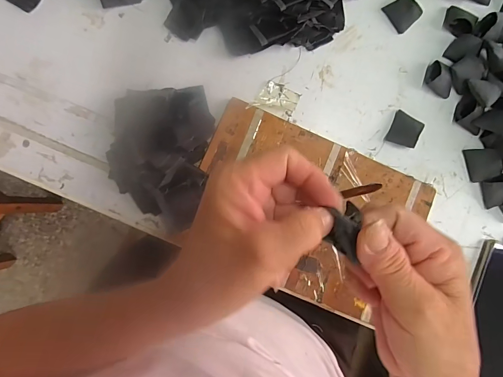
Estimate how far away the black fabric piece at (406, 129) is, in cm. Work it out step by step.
Edges: (403, 111), (389, 142)
Real size ≈ 4.2 cm
Size in the image = √((403 − 389)² + (142 − 111)²) = 34 px
Focal length ≈ 340 px
Depth = focal length × real size / size in the image = 340 × 4.2 / 34 = 42.0 cm
